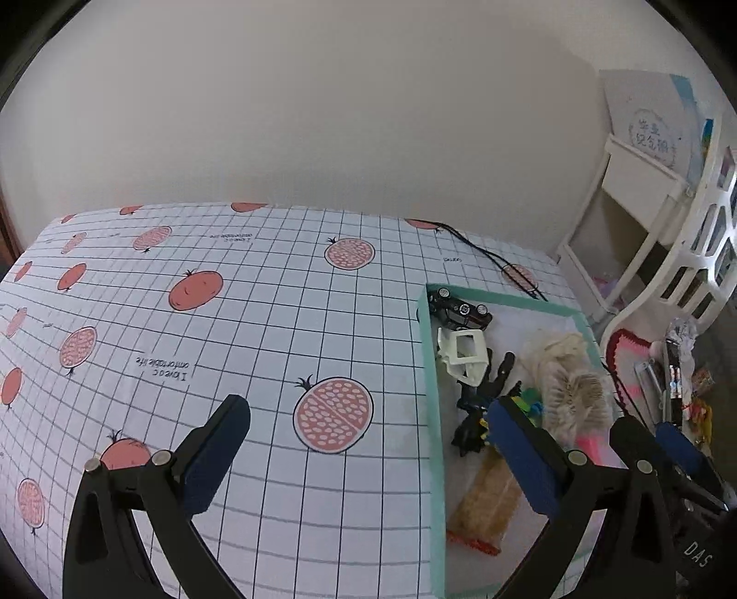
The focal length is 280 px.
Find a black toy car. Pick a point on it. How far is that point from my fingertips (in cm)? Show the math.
Where the fingertips would meet: at (367, 390), depth ~ 13.1 cm
Black toy car: at (456, 314), depth ~ 27.6 cm
Forward = object depth - fingertip depth = 27.6 - 13.1 = 14.5 cm
Right of the fingertips ~ 9.0 cm
Down from the fingertips ~ -3.7 cm
Distance = sqrt(forward**2 + right**2 + down**2) = sqrt(14.5**2 + 9.0**2 + (-3.7)**2) = 17.5 cm
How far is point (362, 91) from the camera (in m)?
0.348
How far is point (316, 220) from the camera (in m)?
0.406
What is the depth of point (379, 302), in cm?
31.1
